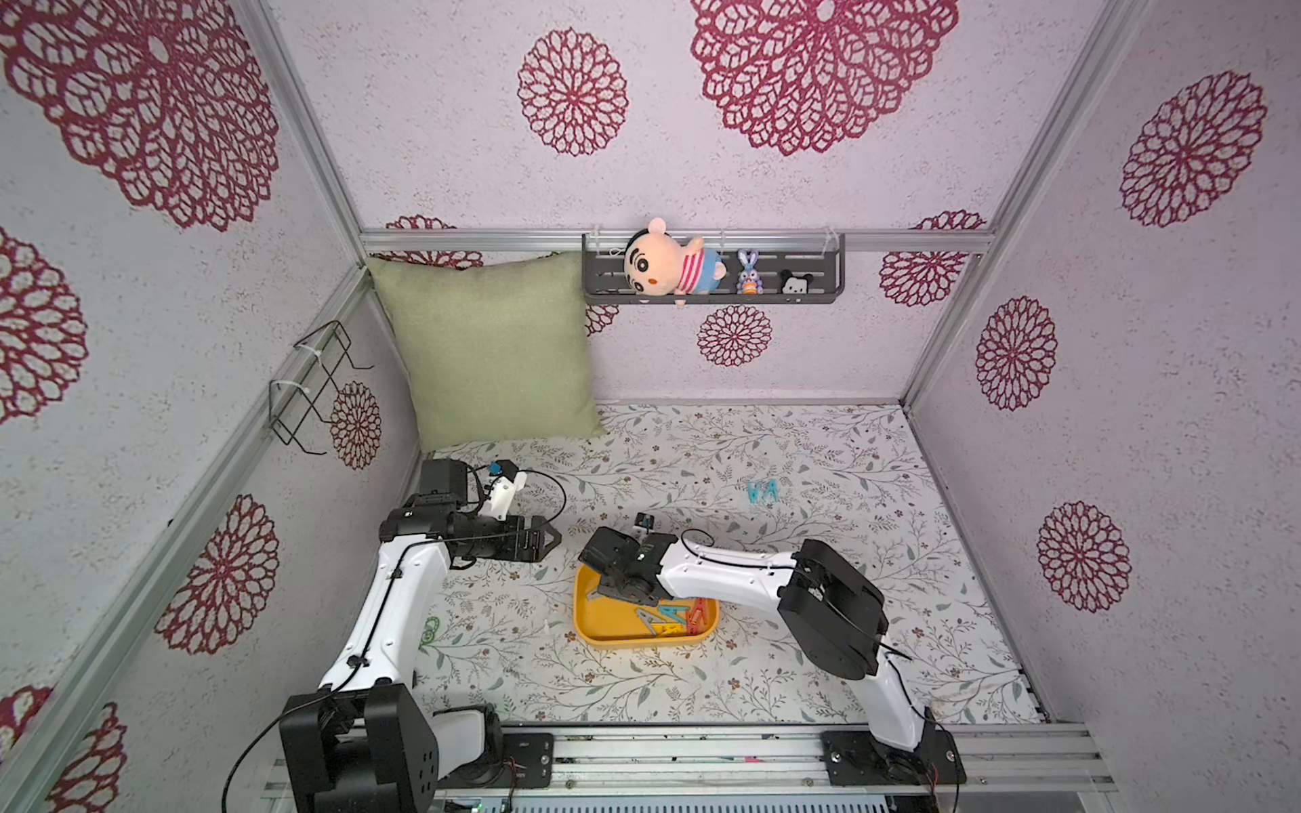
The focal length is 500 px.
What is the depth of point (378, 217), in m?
0.933
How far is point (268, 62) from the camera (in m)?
0.725
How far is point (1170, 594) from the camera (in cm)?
66.0
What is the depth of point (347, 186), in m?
0.888
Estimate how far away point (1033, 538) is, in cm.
89.0
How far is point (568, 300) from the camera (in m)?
0.964
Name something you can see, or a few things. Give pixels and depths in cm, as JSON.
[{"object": "black white mouse figure", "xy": [791, 284], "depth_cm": 93.7}, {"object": "cartoon boy plush doll", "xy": [657, 263], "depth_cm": 85.8}, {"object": "green cushion", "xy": [498, 352], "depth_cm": 98.5}, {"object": "small blue rabbit figure", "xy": [750, 281], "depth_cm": 92.0}, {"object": "aluminium base rail", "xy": [860, 754], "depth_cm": 75.7}]
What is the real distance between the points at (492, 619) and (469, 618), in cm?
4.0
